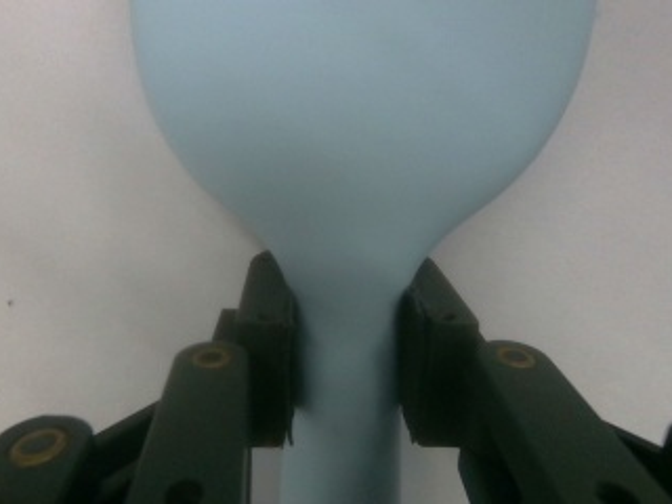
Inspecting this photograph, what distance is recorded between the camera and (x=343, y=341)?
7.2cm

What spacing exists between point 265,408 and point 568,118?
0.096m

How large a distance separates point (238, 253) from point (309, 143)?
5.5 cm

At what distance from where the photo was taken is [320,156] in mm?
61

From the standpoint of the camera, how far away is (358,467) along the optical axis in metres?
0.076

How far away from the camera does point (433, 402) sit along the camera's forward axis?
0.220ft

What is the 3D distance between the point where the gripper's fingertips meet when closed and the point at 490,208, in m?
0.042

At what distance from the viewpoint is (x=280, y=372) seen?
0.064 metres

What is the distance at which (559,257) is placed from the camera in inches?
4.57

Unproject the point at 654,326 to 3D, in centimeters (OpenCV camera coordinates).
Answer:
(7.9, 1.9, 12.1)

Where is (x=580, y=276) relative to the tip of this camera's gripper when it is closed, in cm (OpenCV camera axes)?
(6.1, -0.3, 0.5)

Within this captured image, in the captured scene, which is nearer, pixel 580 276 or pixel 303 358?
pixel 303 358

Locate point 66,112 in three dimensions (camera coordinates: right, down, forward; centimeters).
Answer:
(-6.3, -3.3, 10.1)

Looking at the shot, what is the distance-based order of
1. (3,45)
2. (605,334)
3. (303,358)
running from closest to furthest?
(303,358), (3,45), (605,334)

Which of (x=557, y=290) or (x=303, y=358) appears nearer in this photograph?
(x=303, y=358)

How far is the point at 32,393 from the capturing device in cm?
11.0

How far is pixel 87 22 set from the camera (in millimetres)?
98

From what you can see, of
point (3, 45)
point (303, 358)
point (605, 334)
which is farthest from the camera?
point (605, 334)

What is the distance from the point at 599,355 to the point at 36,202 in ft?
0.474

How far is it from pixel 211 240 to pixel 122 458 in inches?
2.19

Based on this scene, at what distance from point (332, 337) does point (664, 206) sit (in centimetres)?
9.4

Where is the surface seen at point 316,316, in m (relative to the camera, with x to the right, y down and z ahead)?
(-0.003, 0.010, 0.072)

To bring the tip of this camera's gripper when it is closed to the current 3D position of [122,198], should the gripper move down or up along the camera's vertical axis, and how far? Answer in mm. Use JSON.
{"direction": "up", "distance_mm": 21}

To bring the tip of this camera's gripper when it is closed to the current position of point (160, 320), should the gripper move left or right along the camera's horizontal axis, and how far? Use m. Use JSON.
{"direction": "left", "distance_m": 0.043}

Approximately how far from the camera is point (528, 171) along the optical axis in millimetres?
112

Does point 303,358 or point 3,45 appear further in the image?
point 3,45

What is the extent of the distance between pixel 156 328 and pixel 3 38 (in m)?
0.076
